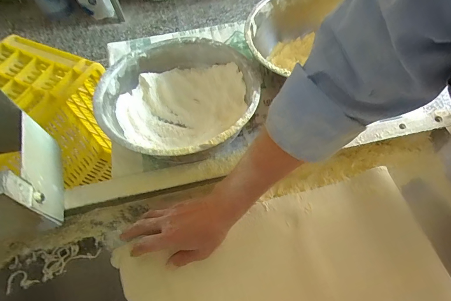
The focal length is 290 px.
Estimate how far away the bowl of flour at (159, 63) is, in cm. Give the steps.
Endpoints: (93, 94), (260, 94)
Physical size ≈ 26.8 cm
Size in the image = 260 - 93 = 167 px
Distance from the camera = focal length × physical size / size in the image = 290 × 26.8 / 167 = 46.5 cm
